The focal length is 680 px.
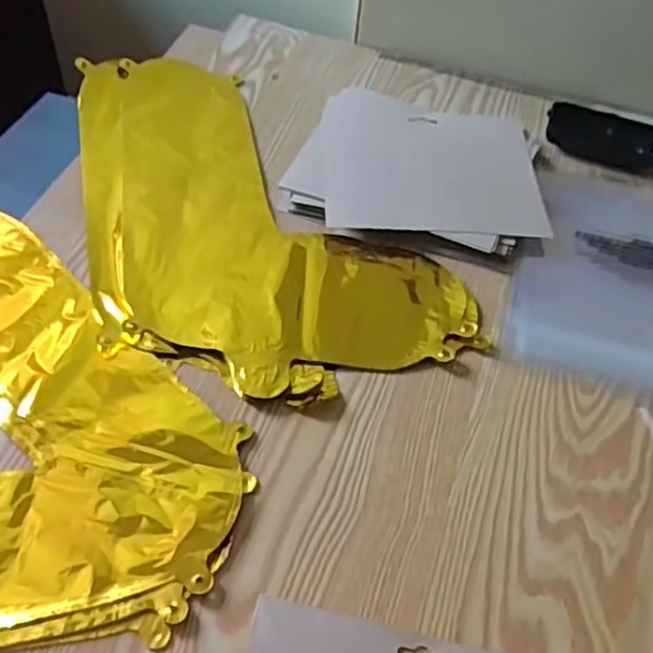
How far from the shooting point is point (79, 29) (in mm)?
1055

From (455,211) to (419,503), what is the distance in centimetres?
28.9

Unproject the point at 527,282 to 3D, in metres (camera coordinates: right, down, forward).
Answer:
(0.167, -0.036, 0.589)

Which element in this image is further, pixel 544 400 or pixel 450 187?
pixel 450 187

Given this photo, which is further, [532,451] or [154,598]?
[532,451]

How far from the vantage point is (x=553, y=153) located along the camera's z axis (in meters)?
0.708

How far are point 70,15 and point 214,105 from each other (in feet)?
1.593

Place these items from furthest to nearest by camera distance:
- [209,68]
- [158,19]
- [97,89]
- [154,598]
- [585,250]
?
[158,19], [209,68], [97,89], [585,250], [154,598]

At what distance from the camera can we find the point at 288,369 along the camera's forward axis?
0.497 m

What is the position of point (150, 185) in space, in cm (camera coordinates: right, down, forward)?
(-15.9, -12.6, 61.8)

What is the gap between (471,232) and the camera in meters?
0.603

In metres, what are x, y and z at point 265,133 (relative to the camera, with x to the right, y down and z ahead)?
(-0.062, -0.191, 0.693)

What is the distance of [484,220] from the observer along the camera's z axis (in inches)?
24.48

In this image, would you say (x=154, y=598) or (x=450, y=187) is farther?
(x=450, y=187)

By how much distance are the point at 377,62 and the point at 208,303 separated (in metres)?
0.408

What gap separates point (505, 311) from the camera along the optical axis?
1.841ft

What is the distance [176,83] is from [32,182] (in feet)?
0.593

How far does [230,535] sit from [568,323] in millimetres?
322

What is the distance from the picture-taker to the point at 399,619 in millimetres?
391

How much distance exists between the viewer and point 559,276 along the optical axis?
23.58 inches

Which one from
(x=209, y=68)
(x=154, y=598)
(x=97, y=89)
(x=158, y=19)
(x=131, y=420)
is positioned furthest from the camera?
(x=158, y=19)

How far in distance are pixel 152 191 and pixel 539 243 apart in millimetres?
346

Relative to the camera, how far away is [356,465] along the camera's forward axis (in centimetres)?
45.6
